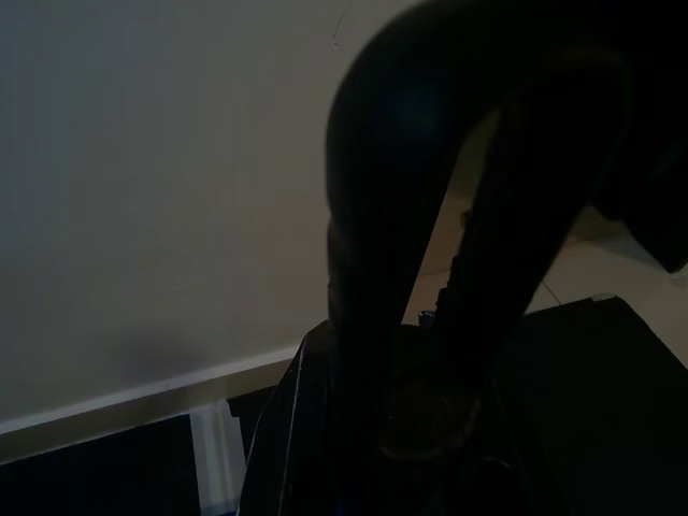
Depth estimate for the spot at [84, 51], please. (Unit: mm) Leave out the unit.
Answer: 318
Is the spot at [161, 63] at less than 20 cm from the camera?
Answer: No.
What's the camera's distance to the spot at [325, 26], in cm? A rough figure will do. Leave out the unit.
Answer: 36
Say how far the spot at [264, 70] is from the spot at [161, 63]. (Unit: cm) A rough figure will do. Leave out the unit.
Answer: 8
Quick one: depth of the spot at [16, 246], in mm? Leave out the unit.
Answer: 412
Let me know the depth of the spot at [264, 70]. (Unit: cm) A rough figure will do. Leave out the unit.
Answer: 37
